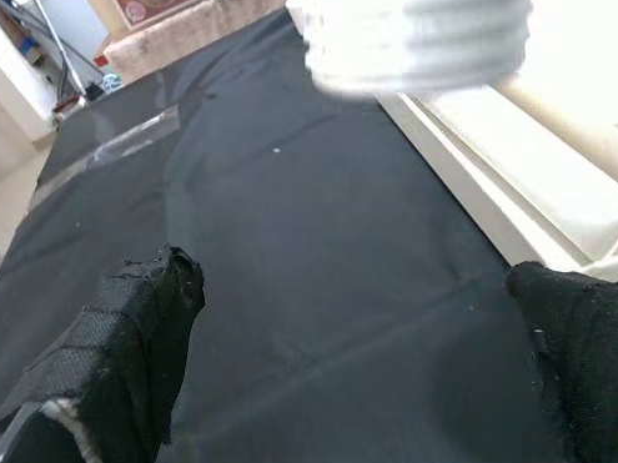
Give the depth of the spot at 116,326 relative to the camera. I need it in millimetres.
72 millimetres from the camera.

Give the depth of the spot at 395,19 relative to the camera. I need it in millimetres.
108 millimetres from the camera.

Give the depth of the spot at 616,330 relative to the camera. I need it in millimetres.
70 millimetres from the camera.

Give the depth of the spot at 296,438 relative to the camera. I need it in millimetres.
179 millimetres from the camera.

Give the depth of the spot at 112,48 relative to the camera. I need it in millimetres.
942 millimetres from the camera.

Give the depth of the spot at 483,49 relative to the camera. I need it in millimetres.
110 millimetres from the camera.

